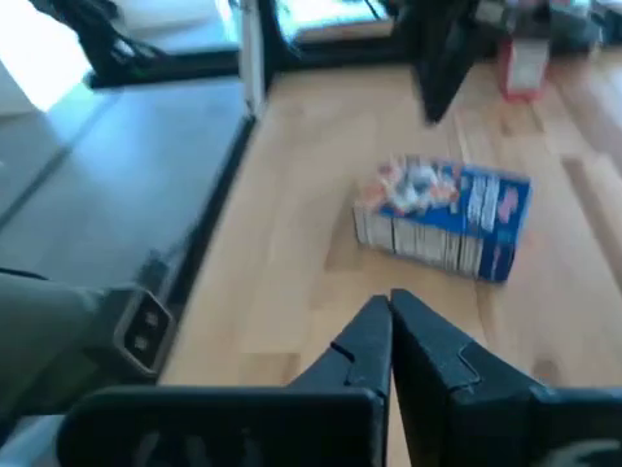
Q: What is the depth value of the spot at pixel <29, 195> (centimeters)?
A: About 181.3cm
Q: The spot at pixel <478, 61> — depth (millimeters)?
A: About 532mm
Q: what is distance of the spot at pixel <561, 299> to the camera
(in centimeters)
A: About 27.7cm
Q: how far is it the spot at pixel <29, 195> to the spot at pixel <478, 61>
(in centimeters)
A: About 186.9cm
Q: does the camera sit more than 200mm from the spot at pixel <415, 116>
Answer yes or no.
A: Yes
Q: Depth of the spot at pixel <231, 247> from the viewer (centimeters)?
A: About 37.0cm
